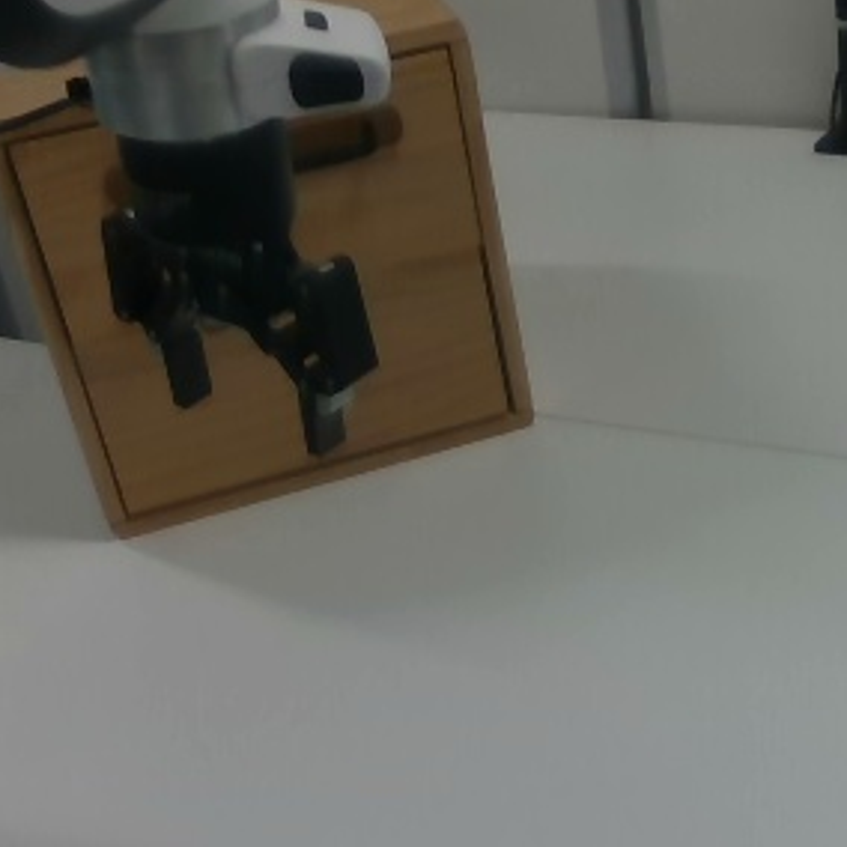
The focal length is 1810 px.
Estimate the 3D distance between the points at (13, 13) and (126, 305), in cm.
25.2
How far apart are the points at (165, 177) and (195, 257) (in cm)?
6.4
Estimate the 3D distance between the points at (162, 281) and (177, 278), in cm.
5.8
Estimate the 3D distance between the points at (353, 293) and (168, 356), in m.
0.13
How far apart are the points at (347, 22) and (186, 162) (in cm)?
9.6
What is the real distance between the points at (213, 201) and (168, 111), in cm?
4.7
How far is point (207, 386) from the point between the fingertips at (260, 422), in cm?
4.4
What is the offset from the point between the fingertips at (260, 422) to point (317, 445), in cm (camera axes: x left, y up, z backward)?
-3.4, -1.3, 3.5
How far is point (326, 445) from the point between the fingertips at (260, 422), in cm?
5.3
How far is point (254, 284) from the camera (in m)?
0.84
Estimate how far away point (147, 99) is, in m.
0.77
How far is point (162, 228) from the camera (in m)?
0.81
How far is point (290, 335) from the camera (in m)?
0.85
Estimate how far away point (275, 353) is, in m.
0.85
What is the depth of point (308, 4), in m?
0.82
